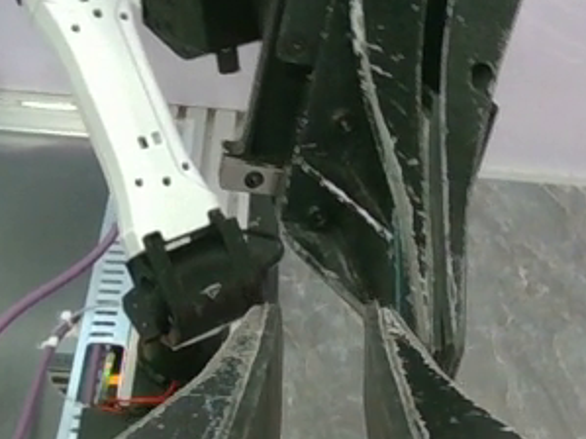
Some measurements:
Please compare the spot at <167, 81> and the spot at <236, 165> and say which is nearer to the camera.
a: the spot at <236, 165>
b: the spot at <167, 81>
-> a
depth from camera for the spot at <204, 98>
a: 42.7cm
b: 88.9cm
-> b
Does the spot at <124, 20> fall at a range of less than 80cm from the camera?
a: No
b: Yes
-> b
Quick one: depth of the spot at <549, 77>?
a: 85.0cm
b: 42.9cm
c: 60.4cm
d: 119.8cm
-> a
